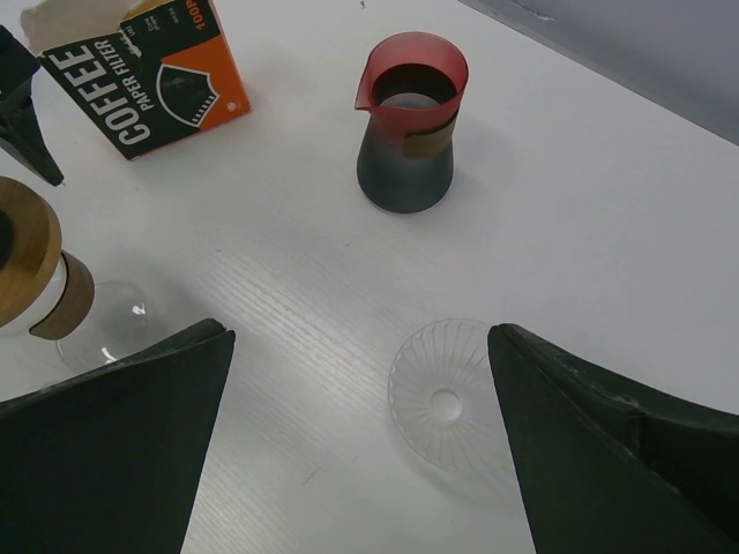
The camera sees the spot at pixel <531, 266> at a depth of 39.8 cm.
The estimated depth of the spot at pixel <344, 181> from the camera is 43.1 cm.
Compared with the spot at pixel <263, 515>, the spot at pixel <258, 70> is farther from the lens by 15.1 cm.
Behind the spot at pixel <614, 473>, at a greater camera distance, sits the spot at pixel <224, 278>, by 32.0 cm.
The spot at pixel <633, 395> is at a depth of 8.5 cm.
